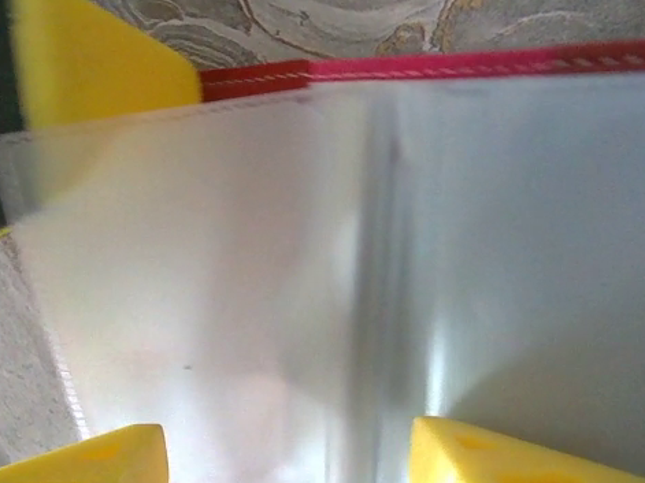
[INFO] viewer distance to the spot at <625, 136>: 7.8 centimeters.
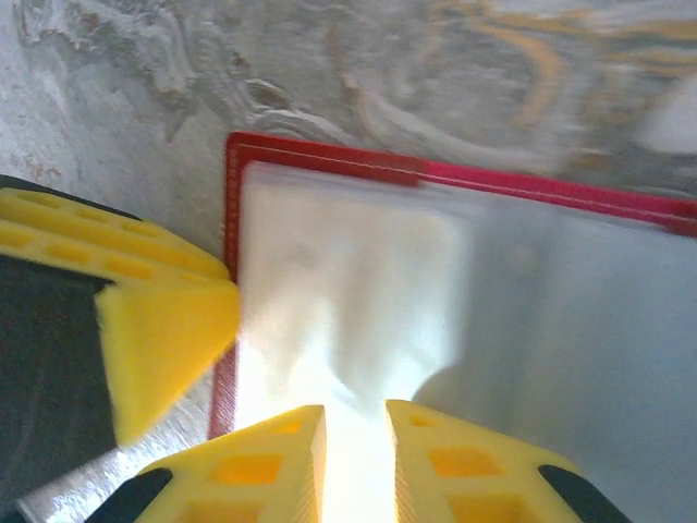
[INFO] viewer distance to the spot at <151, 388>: 9.0 centimeters.
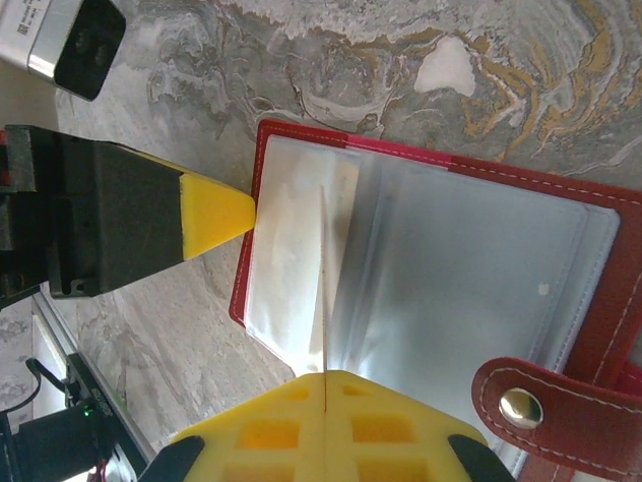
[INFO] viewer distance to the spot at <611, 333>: 10.0 centimeters.
